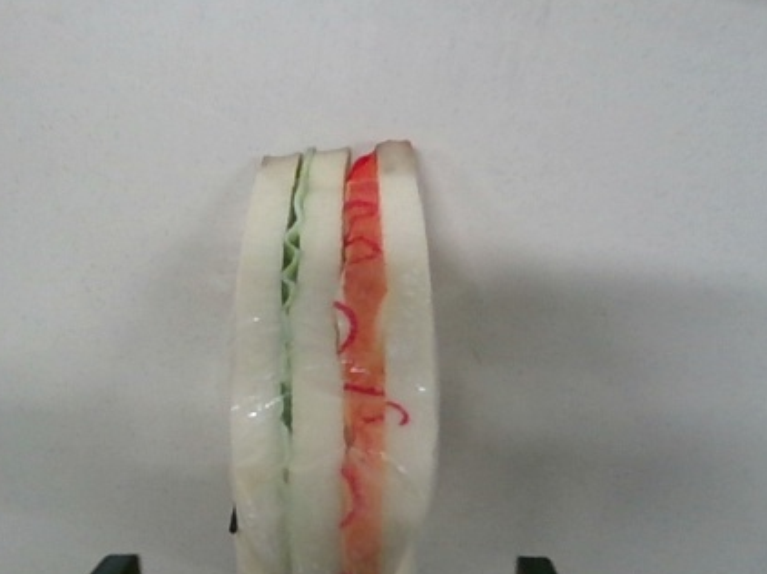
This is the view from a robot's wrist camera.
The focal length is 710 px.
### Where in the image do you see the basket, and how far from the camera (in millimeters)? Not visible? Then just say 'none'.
none

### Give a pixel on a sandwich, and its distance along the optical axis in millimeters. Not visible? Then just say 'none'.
(333, 445), 155 mm

